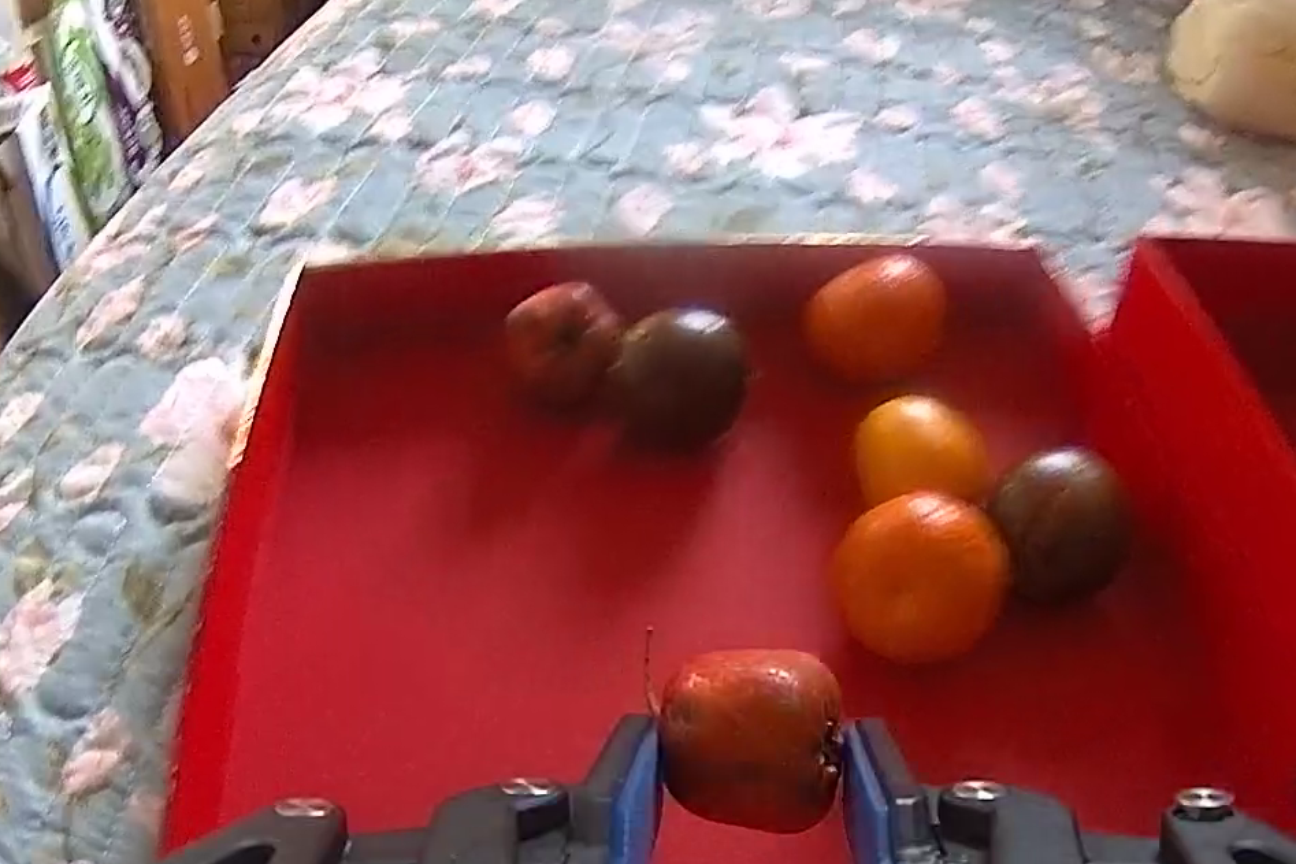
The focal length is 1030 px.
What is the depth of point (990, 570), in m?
0.229
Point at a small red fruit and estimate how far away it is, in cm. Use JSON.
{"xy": [750, 722], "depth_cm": 14.3}
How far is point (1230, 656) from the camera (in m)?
0.231
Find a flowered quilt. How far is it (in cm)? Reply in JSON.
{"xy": [515, 80], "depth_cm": 42.9}
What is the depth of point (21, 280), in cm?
79.8
